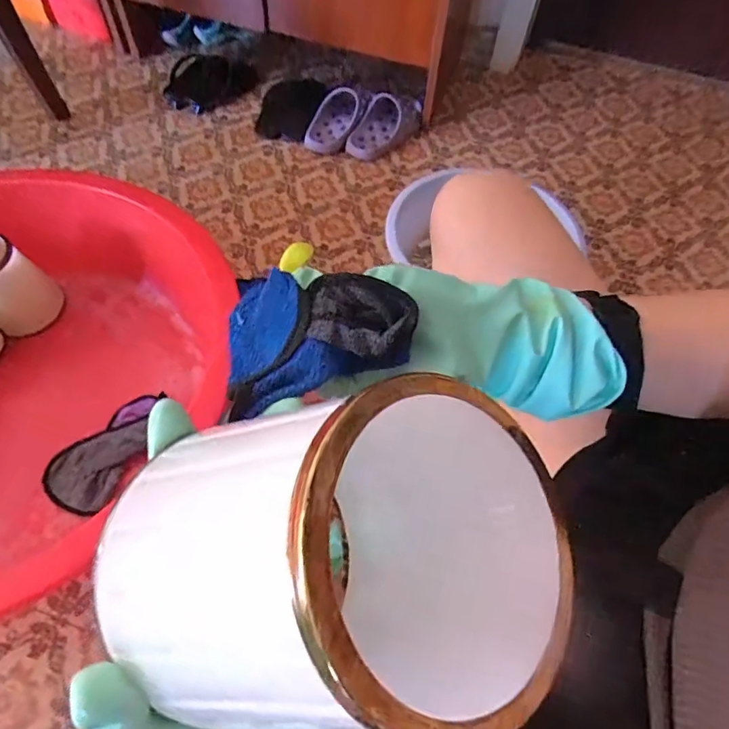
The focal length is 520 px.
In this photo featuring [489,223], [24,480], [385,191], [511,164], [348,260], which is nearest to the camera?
[489,223]

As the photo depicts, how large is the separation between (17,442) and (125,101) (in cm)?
97.8

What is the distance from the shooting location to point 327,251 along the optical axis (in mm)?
1071

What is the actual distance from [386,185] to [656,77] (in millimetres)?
1192

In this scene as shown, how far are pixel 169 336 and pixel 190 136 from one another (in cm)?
63.6

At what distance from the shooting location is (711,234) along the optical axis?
122.4 centimetres

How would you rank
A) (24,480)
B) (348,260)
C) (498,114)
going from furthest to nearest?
(498,114)
(348,260)
(24,480)

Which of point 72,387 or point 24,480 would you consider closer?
point 24,480

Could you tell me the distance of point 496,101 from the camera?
1451 millimetres

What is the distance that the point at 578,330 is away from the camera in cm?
30.1

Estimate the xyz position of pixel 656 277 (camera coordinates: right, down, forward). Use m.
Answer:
(0.629, -0.187, 1.108)

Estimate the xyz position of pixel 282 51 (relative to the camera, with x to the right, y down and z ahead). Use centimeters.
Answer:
(-23.8, -90.4, 148.7)

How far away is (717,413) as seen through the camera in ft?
1.130

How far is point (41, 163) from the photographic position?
1176 mm

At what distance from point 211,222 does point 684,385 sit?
0.982m

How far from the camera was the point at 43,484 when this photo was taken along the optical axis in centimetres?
78.0

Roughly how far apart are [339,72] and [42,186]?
3.180ft

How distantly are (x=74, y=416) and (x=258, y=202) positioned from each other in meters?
0.583

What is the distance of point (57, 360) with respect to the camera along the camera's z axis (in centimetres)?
89.9

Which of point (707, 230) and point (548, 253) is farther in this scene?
point (707, 230)

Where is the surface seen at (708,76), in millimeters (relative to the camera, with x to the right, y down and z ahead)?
(1127, -943, 1689)

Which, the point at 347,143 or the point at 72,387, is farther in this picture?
the point at 347,143

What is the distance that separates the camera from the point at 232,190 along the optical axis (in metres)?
1.160
